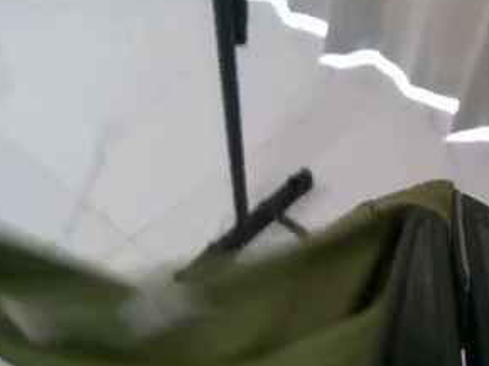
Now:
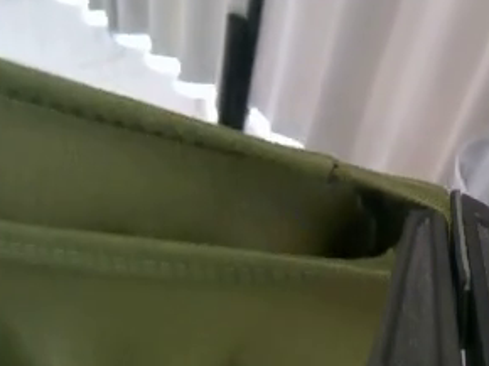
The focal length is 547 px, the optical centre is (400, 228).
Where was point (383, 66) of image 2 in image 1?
out of view
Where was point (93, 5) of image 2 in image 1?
out of view
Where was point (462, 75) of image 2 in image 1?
out of view
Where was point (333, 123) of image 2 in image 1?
out of view
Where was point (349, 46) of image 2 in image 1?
out of view
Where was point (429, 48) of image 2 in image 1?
out of view
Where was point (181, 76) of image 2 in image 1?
out of view
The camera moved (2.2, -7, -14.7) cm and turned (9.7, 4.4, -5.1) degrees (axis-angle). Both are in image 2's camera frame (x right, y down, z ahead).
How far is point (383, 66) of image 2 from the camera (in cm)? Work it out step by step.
Same point in image 1: out of view, so can't triangulate
Estimated depth ≈ 140.5 cm
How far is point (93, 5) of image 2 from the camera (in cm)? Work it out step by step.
Same point in image 1: out of view, so can't triangulate
Estimated depth ≈ 191.9 cm
